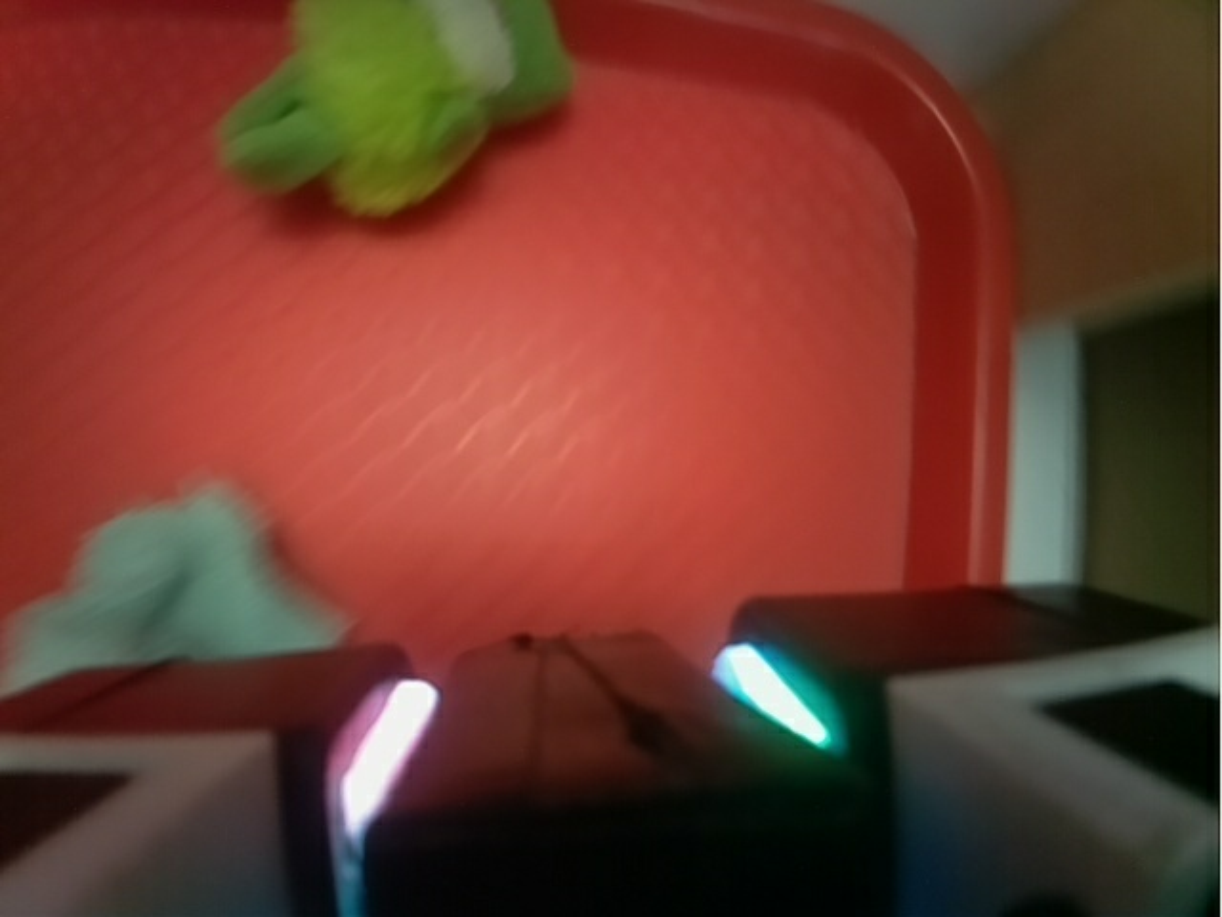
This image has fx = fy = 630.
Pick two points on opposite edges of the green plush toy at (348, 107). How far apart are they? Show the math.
Real span ≈ 6.4 cm
Endpoints: (233, 107), (548, 107)
Span in the image = 548 - 233 = 315 px
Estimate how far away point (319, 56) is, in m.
0.113
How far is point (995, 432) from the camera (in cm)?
14.7
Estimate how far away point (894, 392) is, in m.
0.161
